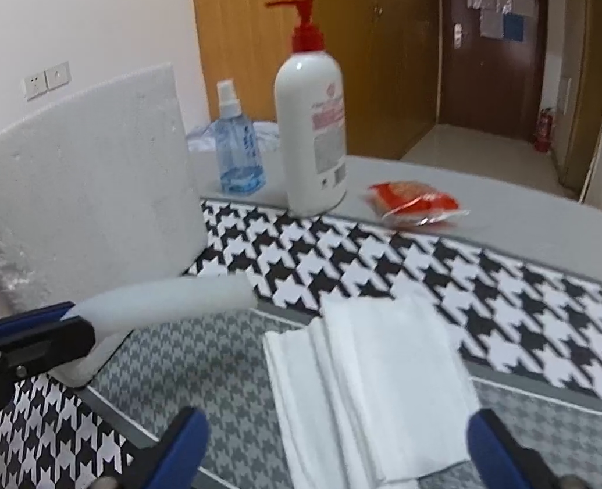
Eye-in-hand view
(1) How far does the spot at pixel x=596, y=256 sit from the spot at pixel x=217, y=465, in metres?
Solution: My estimate is 0.336 m.
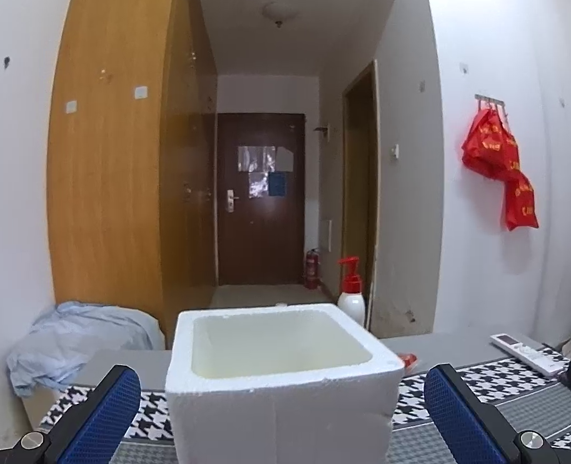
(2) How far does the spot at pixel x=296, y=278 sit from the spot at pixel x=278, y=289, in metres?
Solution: My estimate is 0.344 m.
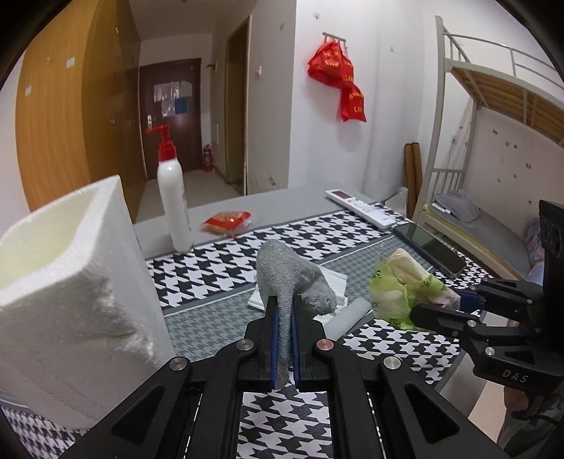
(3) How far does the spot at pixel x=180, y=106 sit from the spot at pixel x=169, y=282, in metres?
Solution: My estimate is 3.666 m.
